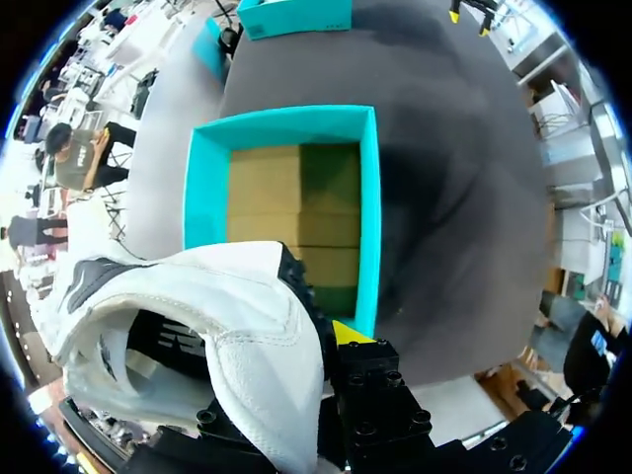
Checking the surface at [317, 121] against the surface at [356, 232], the farther from the camera turns out to be the surface at [356, 232].
The actual distance between the surface at [303, 254] and the surface at [431, 288] is close to 11 in.
From the camera's viewpoint, the closer of the surface at [303, 254] and the surface at [332, 132] is the surface at [332, 132].
The distance between the lens and the surface at [431, 288] is 16 in.
